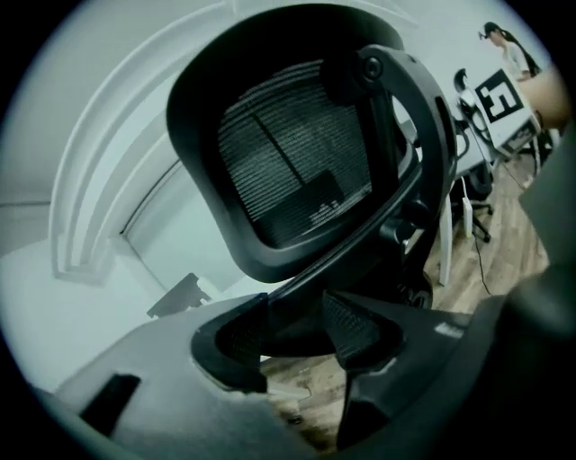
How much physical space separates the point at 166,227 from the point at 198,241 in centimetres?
31.6

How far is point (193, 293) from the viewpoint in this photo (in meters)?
0.753

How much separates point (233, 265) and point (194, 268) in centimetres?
35.2

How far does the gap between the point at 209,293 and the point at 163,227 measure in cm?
76.3

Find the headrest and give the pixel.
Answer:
(288, 162)

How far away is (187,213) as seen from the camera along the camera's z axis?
3.000 feet

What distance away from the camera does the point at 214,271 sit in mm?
1043

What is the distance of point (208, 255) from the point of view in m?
1.008

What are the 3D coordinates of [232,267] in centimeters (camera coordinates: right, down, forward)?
(-48.3, 32.1, 106.7)

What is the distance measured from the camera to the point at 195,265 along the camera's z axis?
100.1 cm

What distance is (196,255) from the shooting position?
3.243 feet

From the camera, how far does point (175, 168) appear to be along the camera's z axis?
80.9 centimetres

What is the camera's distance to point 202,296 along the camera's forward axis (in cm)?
77.2

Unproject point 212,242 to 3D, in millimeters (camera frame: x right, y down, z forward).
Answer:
(-618, 104, 997)
